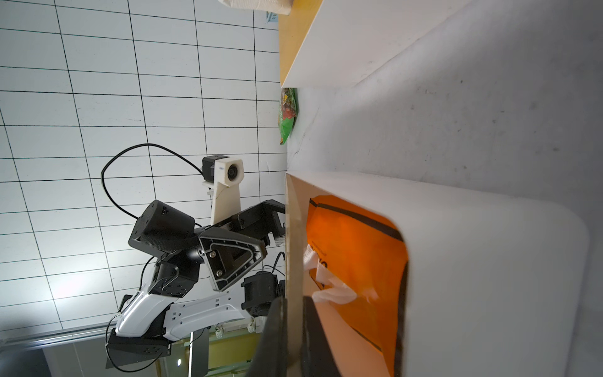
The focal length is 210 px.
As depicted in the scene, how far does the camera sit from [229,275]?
0.229 meters

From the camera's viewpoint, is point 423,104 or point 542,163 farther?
point 423,104

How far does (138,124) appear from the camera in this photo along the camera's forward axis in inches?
25.14

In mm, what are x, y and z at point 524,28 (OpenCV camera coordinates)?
(121, -78, 110)

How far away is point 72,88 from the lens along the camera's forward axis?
0.585m

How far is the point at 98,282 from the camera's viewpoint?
70.6 cm

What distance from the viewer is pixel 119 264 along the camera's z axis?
0.711 metres

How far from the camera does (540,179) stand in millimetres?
106

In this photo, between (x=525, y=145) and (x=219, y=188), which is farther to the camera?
(x=219, y=188)

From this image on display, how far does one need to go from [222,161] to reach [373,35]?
0.624 feet

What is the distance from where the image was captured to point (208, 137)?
69.0cm

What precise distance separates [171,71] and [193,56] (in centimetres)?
8.0

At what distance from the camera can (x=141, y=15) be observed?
1.926 ft

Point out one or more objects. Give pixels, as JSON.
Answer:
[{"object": "orange pack", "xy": [352, 254]}]

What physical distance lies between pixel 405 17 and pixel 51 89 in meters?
0.867

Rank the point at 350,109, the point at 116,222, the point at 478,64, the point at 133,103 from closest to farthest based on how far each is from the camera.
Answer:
the point at 478,64
the point at 350,109
the point at 133,103
the point at 116,222

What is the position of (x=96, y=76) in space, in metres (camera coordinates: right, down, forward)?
(-0.553, -0.295, 0.592)

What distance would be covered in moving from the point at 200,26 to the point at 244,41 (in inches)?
5.10
